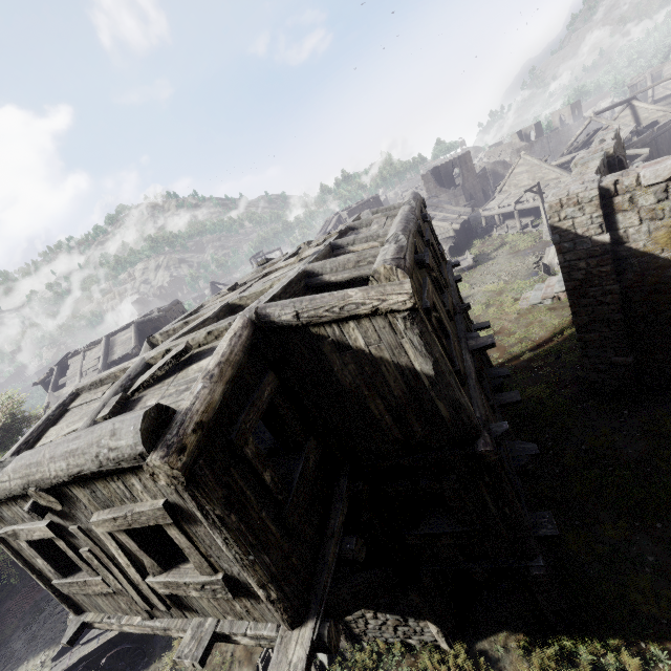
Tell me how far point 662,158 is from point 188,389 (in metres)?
12.5

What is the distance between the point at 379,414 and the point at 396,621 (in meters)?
5.42

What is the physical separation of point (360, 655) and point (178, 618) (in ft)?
17.5

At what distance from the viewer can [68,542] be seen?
466 cm

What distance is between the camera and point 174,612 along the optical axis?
15.5ft

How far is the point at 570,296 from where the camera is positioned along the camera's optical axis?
11055mm

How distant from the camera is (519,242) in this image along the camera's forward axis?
98.9 ft

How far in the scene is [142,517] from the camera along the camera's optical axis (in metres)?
3.62

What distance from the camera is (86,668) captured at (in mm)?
10242

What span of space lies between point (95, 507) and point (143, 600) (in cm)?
178

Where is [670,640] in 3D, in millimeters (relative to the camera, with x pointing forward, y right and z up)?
(5883, 5874, -5340)

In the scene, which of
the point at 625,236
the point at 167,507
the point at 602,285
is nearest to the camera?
the point at 167,507

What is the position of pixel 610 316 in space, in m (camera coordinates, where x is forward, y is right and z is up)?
(10.68, 8.76, 0.62)

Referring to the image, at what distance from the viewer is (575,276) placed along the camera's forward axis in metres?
10.7

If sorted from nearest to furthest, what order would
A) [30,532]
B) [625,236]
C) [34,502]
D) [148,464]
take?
[148,464] < [34,502] < [30,532] < [625,236]

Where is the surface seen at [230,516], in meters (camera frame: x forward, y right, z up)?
(3.50, -1.10, -1.88)

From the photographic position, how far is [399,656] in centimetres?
749

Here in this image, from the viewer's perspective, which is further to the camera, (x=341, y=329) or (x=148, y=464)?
(x=341, y=329)

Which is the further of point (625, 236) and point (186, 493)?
point (625, 236)

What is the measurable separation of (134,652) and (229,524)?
12585mm

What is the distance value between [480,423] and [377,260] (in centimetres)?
298

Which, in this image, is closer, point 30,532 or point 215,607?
point 215,607

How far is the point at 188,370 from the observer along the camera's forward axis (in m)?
4.85
